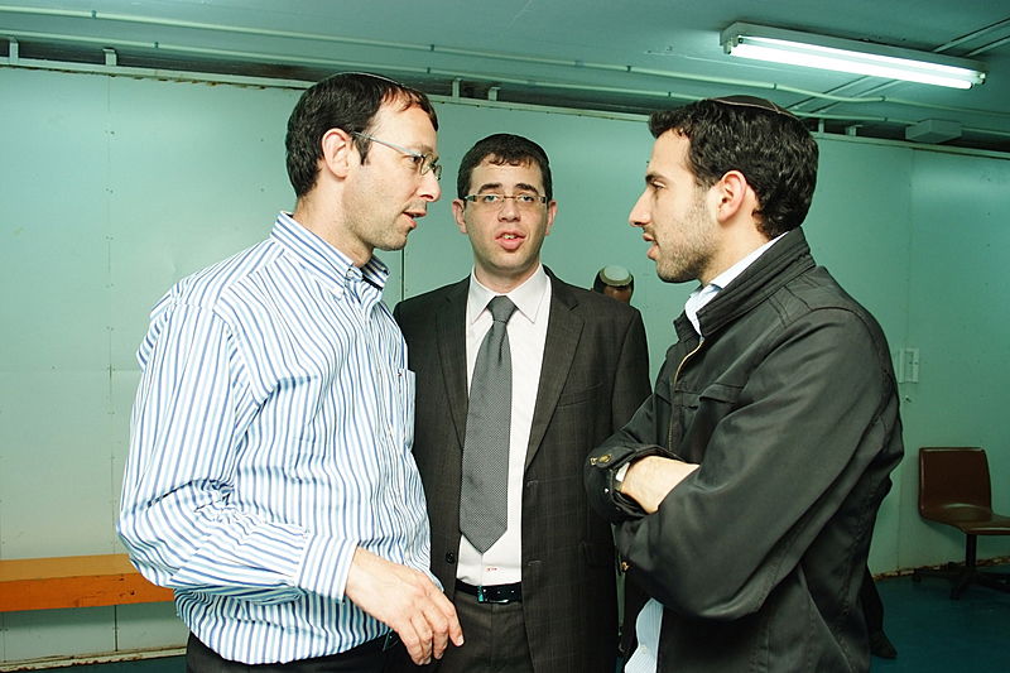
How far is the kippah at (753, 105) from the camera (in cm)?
104.5
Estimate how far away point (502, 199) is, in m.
1.451
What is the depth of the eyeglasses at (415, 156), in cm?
108.5
